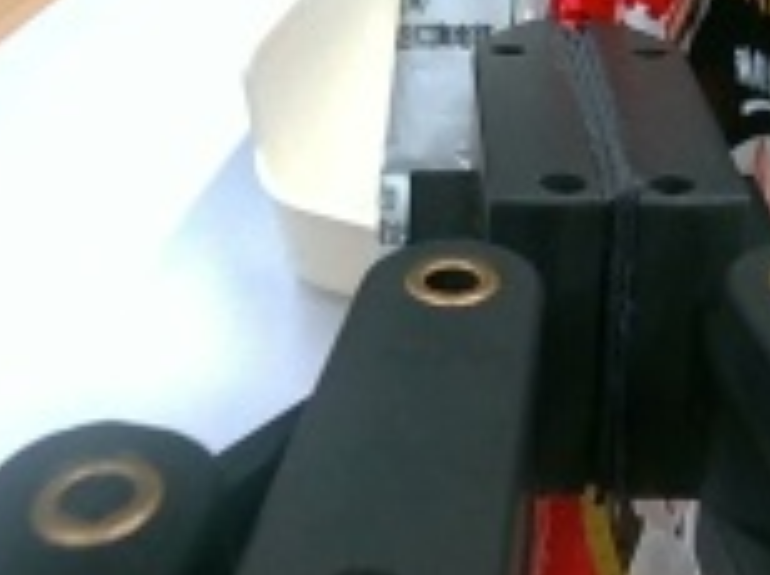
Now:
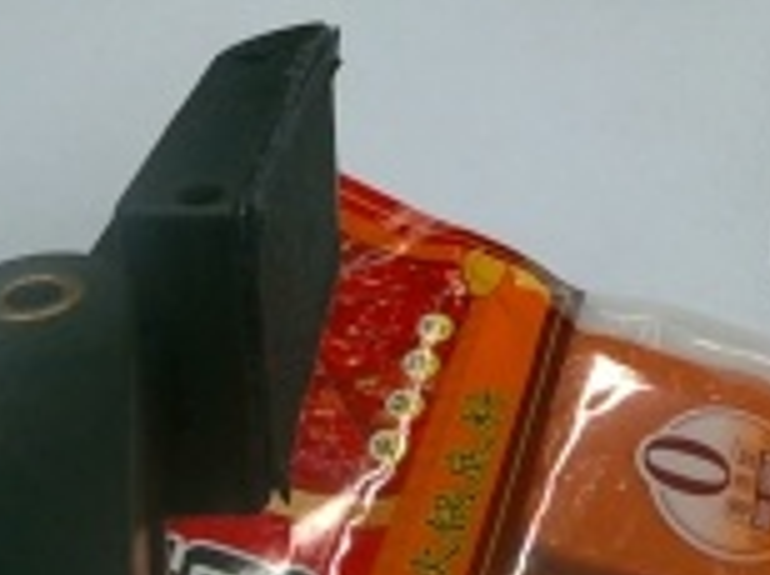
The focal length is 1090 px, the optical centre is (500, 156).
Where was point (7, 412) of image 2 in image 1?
on the gripper
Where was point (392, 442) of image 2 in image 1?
out of view
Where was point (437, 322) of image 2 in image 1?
out of view
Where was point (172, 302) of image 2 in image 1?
on the gripper
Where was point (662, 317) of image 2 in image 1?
out of view
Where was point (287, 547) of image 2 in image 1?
out of view
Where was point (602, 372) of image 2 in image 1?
out of view
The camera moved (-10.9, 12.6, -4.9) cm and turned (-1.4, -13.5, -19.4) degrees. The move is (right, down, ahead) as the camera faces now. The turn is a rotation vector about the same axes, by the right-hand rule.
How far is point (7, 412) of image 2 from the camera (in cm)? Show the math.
Same point in image 1: it moves with the camera, so can't triangulate
Depth by eye ≈ 6.3 cm
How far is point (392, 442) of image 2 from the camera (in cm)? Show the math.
Same point in image 1: out of view, so can't triangulate
Depth by eye ≈ 23.9 cm
